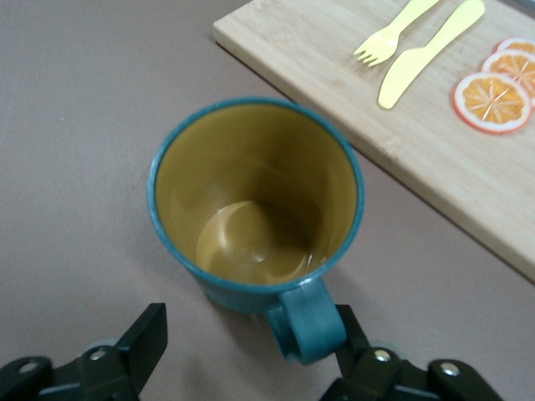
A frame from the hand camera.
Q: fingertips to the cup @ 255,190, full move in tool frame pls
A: 0.001 m right / 0.067 m up / 0.045 m forward
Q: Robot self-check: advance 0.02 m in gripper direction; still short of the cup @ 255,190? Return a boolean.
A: true
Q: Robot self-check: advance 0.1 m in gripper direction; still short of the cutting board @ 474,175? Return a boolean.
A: false
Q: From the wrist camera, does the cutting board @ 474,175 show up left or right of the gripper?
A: right
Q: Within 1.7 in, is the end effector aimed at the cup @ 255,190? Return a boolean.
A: false
